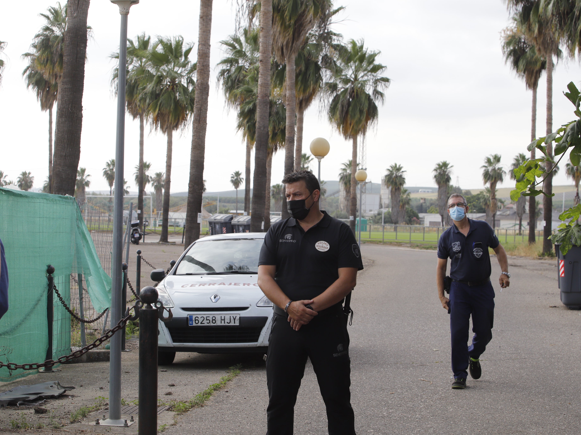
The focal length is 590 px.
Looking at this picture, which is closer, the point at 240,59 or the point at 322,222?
the point at 322,222

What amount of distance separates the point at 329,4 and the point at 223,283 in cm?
1539

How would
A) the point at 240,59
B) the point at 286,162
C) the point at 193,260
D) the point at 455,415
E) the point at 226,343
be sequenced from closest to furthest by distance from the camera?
the point at 455,415 < the point at 226,343 < the point at 193,260 < the point at 286,162 < the point at 240,59

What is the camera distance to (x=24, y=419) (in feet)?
15.3

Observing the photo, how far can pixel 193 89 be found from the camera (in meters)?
31.9

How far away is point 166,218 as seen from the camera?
37344 millimetres

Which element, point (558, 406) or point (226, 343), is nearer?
point (558, 406)

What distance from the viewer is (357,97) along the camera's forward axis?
32393 millimetres

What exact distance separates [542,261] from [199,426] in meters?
26.8

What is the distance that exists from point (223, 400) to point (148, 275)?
12271mm

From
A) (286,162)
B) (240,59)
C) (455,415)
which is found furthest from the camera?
(240,59)

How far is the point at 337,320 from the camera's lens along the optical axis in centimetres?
360

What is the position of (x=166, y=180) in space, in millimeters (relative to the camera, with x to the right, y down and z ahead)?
(-7641, -2302, 36370)

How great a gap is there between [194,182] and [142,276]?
409 centimetres

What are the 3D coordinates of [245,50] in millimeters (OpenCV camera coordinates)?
(-2201, -8262, 29042)

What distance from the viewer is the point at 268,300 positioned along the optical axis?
22.5 feet

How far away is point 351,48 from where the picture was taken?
32.6 meters

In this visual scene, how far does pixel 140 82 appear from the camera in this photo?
114ft

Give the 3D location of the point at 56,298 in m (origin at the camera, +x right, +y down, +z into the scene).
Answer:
(-2.70, 0.93, 6.84)

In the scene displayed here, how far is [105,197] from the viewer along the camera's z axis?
60.1ft

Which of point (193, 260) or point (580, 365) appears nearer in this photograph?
point (580, 365)

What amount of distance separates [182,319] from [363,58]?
28.2 metres

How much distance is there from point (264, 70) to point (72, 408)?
42.6 feet
